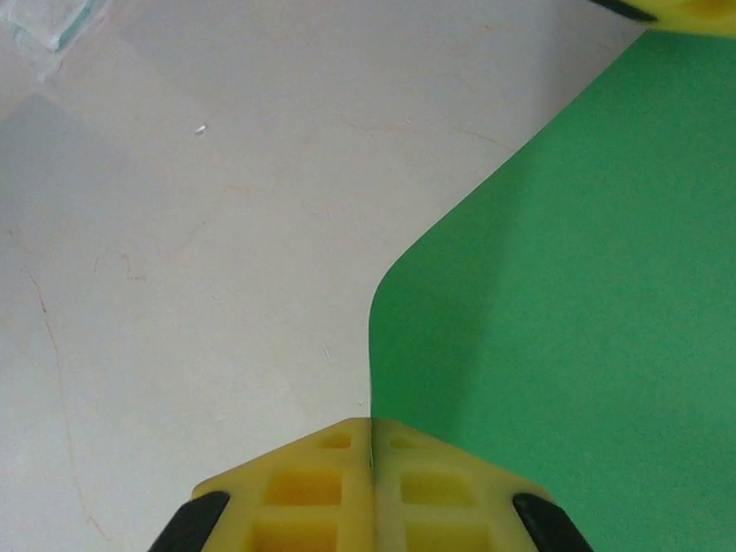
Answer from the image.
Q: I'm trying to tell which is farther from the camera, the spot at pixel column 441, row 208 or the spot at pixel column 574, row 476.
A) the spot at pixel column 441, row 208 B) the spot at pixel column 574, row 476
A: A
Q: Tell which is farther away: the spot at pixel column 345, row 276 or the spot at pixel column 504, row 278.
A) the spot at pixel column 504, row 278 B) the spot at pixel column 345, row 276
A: B
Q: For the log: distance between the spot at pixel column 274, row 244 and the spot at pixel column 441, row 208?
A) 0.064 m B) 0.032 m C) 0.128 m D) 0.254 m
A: A
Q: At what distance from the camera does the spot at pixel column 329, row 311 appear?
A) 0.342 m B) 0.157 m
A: B
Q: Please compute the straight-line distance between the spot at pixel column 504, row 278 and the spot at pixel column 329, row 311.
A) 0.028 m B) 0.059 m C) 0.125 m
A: B
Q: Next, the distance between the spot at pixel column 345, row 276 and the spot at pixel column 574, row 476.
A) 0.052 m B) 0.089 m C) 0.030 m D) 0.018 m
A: B
